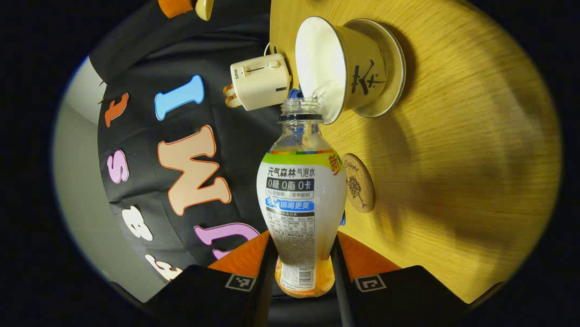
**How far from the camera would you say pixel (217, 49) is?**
57.8 centimeters

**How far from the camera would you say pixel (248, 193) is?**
67.8 centimeters

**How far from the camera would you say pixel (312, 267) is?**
10.0 centimeters

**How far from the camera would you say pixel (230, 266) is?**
7.9 centimeters

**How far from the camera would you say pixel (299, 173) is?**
8.4 centimeters

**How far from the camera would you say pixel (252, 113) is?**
68.5 centimeters

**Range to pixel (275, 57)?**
38.5 centimeters

